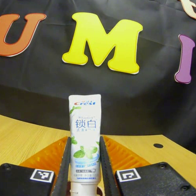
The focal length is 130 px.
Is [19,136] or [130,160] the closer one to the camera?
[130,160]

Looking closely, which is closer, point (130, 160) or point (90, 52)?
point (130, 160)

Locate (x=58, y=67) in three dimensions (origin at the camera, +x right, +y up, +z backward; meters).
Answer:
(-0.169, 0.148, -0.515)

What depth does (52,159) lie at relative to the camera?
0.312 feet

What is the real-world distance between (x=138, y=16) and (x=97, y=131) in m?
0.681

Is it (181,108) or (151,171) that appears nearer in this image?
(151,171)

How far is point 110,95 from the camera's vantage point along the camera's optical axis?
0.567 metres

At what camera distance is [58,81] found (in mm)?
525

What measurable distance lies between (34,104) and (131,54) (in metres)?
0.517

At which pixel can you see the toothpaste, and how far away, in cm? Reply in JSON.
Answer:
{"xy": [84, 143], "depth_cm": 12.5}

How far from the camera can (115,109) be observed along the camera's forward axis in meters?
0.585

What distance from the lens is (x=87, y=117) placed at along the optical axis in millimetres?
138

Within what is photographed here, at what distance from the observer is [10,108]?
50.4 centimetres

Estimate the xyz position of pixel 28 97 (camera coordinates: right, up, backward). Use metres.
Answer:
(-0.313, -0.005, -0.512)

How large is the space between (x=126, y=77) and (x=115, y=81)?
5.4 cm

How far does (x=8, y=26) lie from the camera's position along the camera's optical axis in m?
0.420

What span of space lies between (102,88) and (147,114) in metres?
0.273

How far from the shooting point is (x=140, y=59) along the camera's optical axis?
0.551 m
